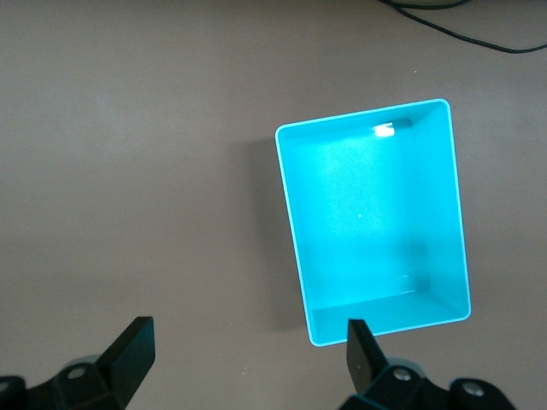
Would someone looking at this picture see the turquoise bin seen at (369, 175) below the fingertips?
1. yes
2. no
2. no
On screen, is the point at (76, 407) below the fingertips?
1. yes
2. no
1. yes
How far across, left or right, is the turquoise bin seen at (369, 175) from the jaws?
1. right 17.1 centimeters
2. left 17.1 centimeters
1. right 17.1 centimeters
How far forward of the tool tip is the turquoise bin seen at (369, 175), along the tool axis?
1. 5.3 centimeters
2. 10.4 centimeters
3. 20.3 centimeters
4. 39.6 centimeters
4. 39.6 centimeters
